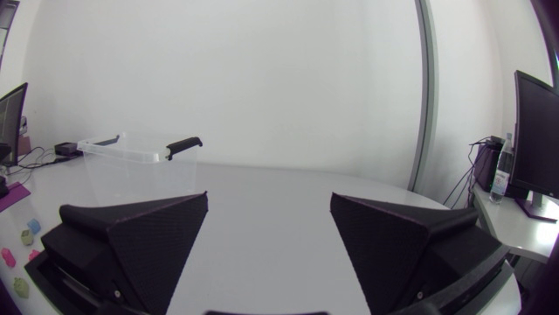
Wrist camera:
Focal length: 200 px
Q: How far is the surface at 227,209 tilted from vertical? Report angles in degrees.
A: about 90°
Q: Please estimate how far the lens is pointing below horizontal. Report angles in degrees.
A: about 15°
